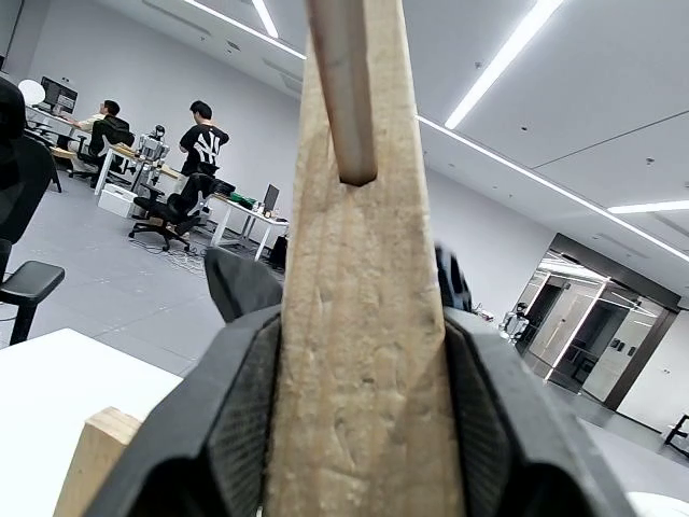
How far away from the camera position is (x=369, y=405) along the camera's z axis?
7.5cm

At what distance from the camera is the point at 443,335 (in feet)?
0.25

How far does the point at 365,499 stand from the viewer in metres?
0.07

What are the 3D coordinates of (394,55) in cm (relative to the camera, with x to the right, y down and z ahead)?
(1.3, -7.5, 10.8)

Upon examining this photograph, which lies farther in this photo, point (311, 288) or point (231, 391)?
point (311, 288)

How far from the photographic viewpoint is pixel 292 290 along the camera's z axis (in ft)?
0.28

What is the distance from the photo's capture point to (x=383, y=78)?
10.5 centimetres

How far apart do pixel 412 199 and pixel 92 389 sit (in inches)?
24.80

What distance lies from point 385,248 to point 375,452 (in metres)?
0.05

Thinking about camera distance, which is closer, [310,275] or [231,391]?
[231,391]

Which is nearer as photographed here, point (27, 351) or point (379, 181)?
point (379, 181)

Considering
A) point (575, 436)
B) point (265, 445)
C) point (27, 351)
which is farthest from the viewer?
point (27, 351)

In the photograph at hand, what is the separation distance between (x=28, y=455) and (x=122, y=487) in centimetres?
51.5

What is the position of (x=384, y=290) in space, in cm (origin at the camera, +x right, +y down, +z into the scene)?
(0.7, 0.2, 8.0)

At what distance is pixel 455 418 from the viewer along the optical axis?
0.07 m

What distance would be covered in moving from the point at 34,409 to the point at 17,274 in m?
0.61

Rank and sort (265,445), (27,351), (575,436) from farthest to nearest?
(27,351), (265,445), (575,436)

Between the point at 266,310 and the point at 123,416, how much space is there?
18.3 centimetres

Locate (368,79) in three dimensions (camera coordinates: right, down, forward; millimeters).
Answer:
(3, -49, 79)

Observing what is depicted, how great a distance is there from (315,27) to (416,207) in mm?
46

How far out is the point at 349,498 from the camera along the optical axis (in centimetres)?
7.0

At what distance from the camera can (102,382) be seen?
53.2cm

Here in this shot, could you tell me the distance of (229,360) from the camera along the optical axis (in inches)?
2.55
